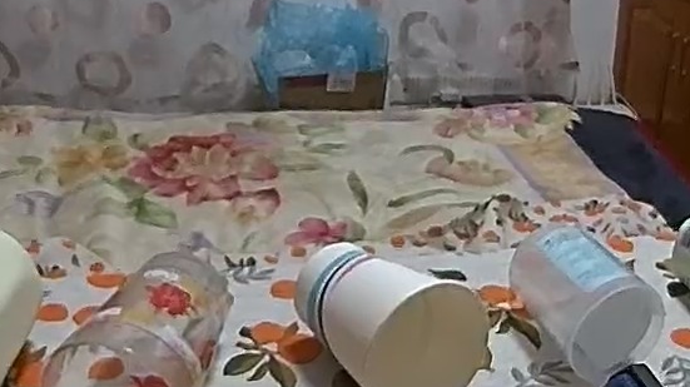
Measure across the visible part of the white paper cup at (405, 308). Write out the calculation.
Real span ≈ 6.1 cm
Opposite edges: (339, 363), (443, 278)
Span in the image = √((443 − 339)² + (363 − 278)²) = 134 px
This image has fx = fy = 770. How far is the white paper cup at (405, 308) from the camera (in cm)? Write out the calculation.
Depth = focal length × real span / span in the image = 770 × 6.1 / 134 = 35.1 cm
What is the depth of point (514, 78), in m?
2.313
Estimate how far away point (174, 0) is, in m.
2.181
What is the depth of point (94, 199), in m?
1.204
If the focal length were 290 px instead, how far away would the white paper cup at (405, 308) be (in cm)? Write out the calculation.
Depth = focal length × real span / span in the image = 290 × 6.1 / 134 = 13.2 cm
